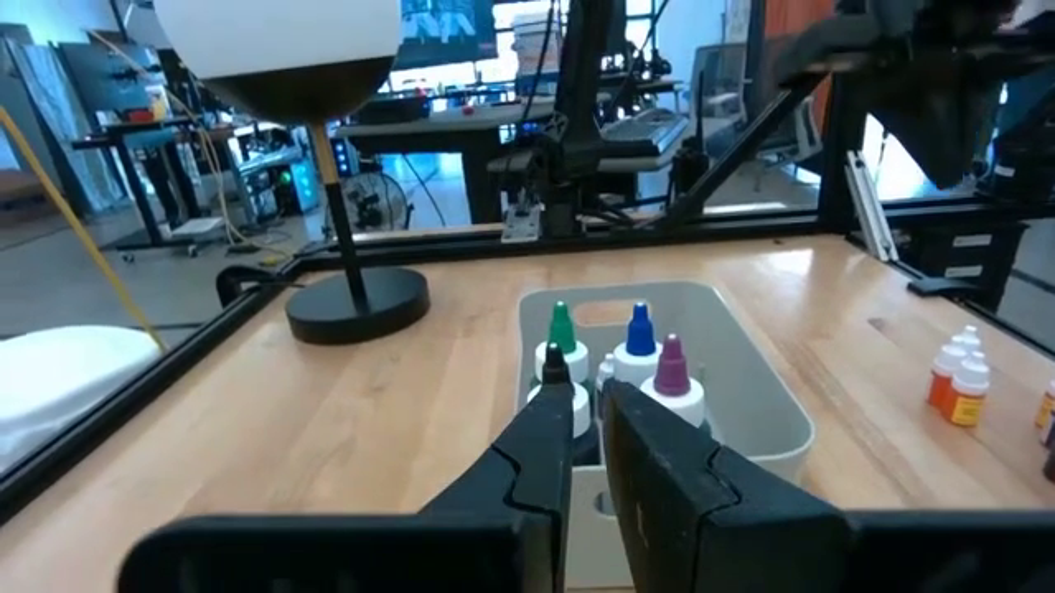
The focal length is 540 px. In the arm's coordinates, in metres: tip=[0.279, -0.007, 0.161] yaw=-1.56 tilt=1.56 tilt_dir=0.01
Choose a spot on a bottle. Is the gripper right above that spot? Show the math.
Bottle: at (638, 351)
Where the gripper would land: below the picture
Gap right in the picture ≈ 0.038 m
Gap up in the picture ≈ 0.144 m
Picture right, in the arm's axes = (cos(yaw), sin(yaw)) = (cos(-1.56), sin(-1.56)) = (0.011, -1.000)
Picture up, in the arm's axes = (-sin(yaw), cos(yaw)) = (1.000, 0.011)
Move = gap right × picture right + gap up × picture up = 0.038 × (0.011, -1.000) + 0.144 × (1.000, 0.011) = (0.144, -0.036) m
New position = tip + move = (0.279, -0.007) + (0.144, -0.036) = (0.423, -0.043) m
Distance to move = √(0.144² + (-0.036)²) = 0.148 m
Lined up (within 0.02 m)? 0.148 ≥ 0.02, so no
